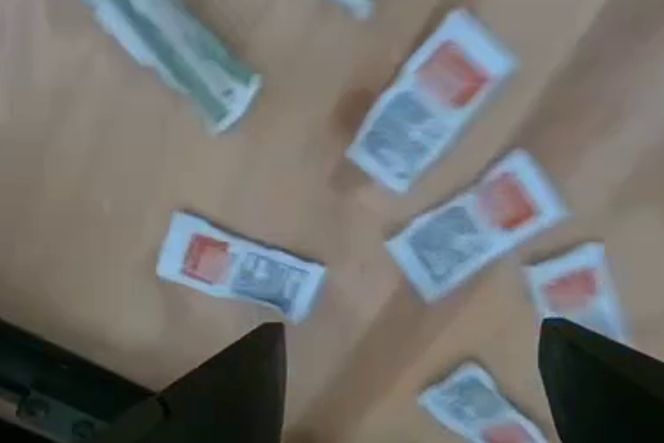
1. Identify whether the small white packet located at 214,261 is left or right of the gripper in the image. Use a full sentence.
To bring the tool in line with the small white packet located at 214,261, nudge it left.
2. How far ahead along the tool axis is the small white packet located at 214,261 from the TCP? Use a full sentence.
The forward offset of the small white packet located at 214,261 from the gripper's fingertips along the tool axis is 11.3 cm.
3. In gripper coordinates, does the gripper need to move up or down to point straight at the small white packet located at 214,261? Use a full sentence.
In gripper coordinates, the vertical direction toward the small white packet located at 214,261 is down.
